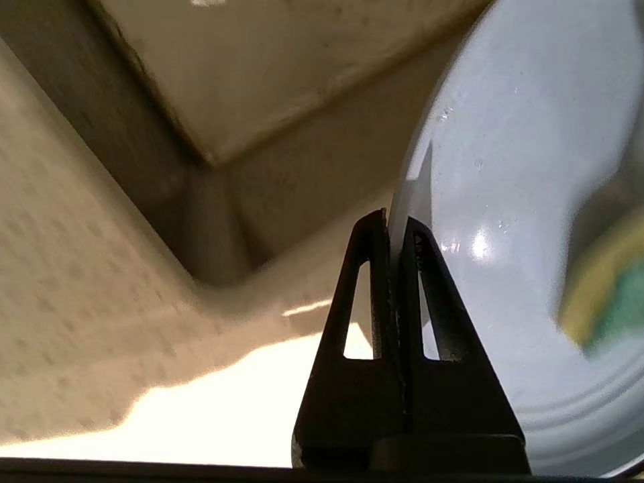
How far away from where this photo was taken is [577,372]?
17.4cm

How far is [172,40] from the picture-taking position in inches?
11.94

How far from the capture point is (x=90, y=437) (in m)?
0.144

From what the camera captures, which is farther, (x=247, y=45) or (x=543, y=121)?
(x=247, y=45)

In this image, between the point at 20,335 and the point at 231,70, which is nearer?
the point at 20,335

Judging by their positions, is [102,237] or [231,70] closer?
[102,237]

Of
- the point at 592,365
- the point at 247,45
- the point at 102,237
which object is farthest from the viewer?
the point at 247,45

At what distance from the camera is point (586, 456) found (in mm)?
170

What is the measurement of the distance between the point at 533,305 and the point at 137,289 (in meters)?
0.142

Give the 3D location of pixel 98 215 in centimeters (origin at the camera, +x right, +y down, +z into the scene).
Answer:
(-6.4, -0.8, 12.9)

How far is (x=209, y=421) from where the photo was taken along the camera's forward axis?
15.6cm

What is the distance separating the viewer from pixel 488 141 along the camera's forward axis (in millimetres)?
132

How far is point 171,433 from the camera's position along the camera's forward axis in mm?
153

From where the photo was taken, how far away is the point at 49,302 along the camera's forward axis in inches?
5.17

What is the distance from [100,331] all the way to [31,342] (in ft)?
0.060

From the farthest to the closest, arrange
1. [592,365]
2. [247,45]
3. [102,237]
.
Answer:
[247,45] > [592,365] > [102,237]

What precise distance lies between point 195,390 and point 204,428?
16 millimetres

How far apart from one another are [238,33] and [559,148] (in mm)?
248

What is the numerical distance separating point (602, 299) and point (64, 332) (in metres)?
0.187

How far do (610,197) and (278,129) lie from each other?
231 millimetres

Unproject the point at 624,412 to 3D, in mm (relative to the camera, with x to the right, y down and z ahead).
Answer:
(130, 73, 178)

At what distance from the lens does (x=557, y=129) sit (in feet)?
0.469

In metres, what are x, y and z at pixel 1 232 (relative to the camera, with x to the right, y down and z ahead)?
(-0.088, -0.002, 0.124)
